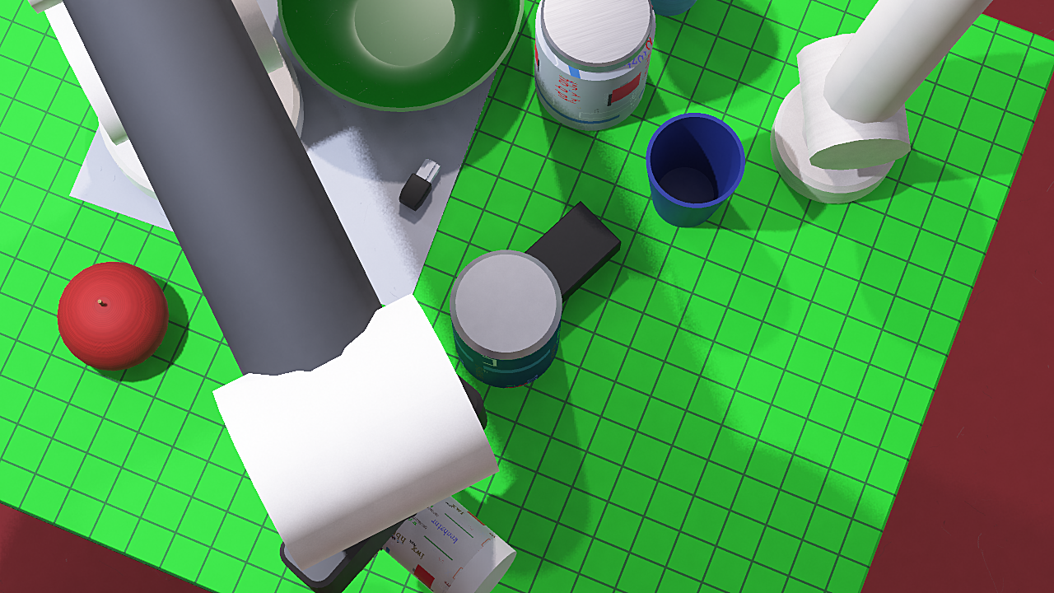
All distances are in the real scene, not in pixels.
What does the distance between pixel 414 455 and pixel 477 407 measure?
6.82 inches

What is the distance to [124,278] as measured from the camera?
1325 millimetres

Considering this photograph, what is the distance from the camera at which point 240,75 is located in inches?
41.50

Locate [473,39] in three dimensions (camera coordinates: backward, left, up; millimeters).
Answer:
(-1420, 39, 187)

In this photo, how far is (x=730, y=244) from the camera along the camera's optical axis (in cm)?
139.8

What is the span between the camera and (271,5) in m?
1.436

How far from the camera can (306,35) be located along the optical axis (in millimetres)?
1401

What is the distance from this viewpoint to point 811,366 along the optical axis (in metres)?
1.378

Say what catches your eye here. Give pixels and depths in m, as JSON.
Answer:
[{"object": "can", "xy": [506, 318], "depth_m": 1.272}, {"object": "box", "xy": [575, 249], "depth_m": 1.370}]

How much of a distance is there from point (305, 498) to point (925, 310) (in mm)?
559

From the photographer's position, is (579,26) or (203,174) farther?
(579,26)

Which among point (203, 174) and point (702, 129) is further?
point (702, 129)

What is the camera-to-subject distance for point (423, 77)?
55.82 inches

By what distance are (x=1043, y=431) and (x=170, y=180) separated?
60.04 inches

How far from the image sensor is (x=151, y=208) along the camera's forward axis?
140.1 centimetres

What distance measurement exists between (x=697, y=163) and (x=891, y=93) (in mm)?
203

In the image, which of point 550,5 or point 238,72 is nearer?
point 238,72

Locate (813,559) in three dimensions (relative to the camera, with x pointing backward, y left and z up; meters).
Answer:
(-1.347, -0.198, -0.182)
